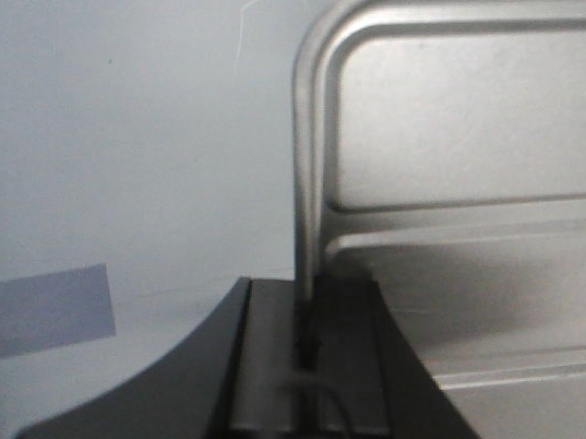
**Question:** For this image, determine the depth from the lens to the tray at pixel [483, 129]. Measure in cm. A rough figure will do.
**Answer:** About 11 centimeters

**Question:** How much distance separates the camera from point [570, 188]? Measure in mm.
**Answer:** About 119 millimeters

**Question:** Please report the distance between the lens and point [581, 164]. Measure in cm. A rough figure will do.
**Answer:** About 12 centimeters

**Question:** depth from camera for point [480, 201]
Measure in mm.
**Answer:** About 117 millimeters

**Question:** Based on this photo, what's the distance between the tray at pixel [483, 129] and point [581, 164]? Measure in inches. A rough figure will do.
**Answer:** About 1 inch

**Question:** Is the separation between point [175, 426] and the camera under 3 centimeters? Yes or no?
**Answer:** No

